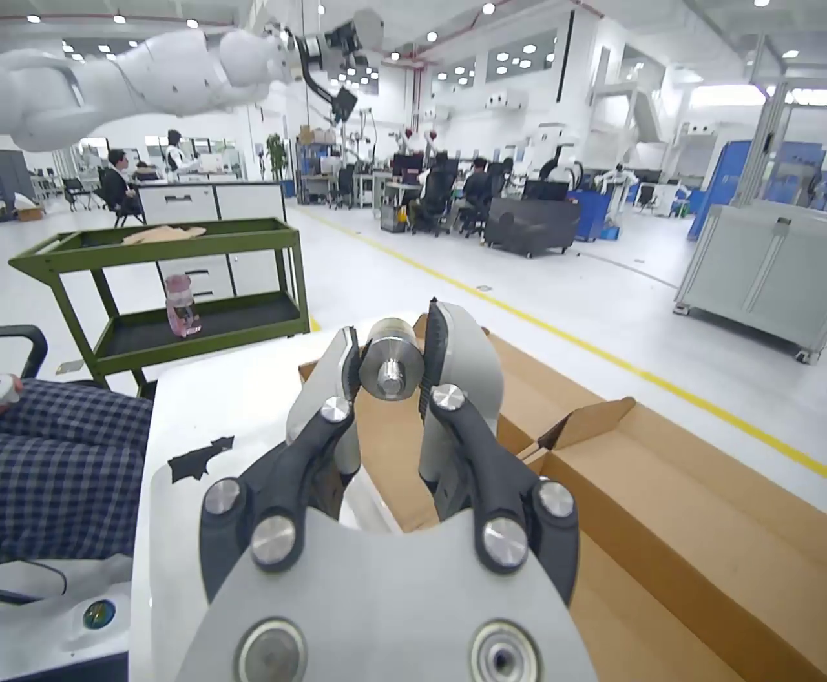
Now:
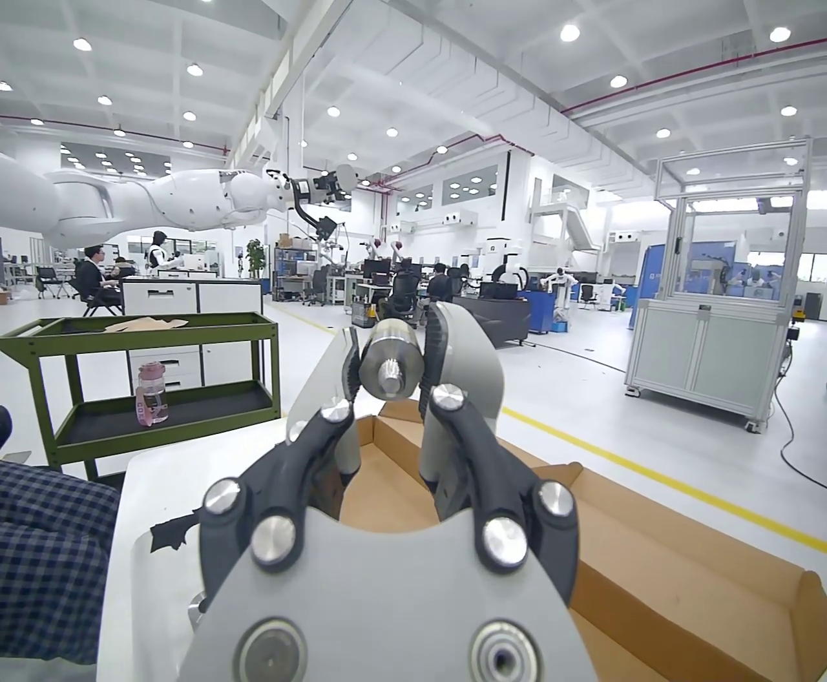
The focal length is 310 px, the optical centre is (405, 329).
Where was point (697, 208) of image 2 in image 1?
[797, 98]
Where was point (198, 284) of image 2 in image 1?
[214, 187]
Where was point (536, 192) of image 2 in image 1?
[602, 67]
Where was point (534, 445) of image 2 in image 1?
[567, 360]
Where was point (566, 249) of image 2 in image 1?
[630, 141]
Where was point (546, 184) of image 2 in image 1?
[615, 56]
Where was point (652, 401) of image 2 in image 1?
[701, 321]
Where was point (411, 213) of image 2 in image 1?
[448, 94]
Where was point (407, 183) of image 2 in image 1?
[445, 54]
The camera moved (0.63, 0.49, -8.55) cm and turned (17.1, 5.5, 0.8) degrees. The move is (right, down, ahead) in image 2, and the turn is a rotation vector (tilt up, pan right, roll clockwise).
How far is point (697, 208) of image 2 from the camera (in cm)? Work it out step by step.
In image 1: (797, 98)
Lens distortion: too large to triangulate
Depth by eye ≈ 243.9 cm
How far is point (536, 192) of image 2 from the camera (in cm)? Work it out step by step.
In image 1: (602, 67)
Lens distortion: too large to triangulate
Depth by eye ≈ 555.9 cm
